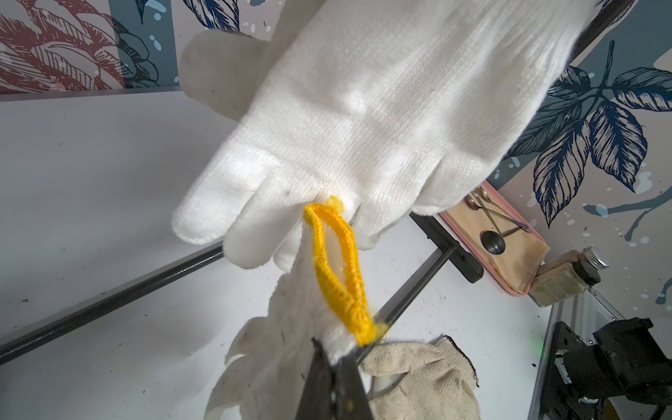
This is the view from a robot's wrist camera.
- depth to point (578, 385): 42.8 centimetres
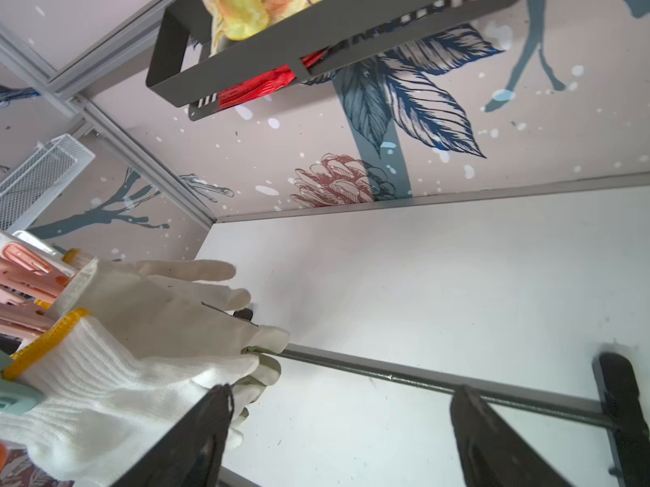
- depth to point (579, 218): 39.2 centimetres
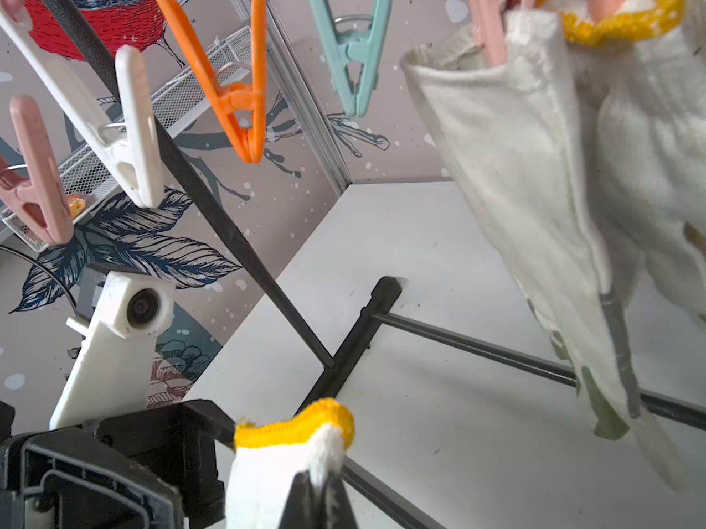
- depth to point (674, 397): 35.0 centimetres
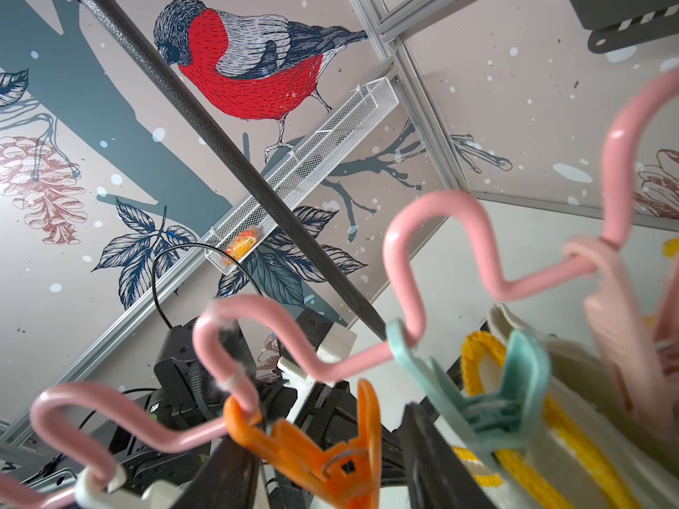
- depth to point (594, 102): 44.5 centimetres
